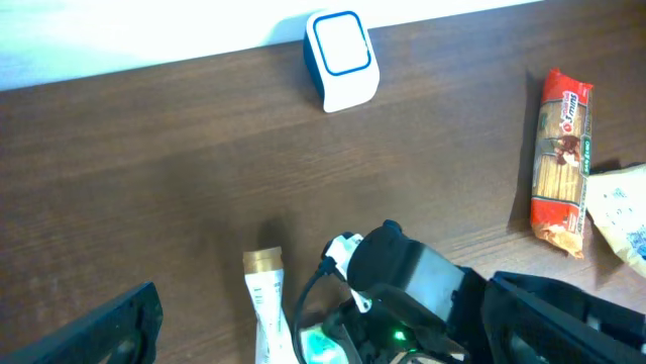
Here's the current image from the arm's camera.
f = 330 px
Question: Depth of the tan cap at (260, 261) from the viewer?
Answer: 38.6 centimetres.

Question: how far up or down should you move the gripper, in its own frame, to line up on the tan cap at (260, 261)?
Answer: 18.1 centimetres down.

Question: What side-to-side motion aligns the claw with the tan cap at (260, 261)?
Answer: 7.5 centimetres left.

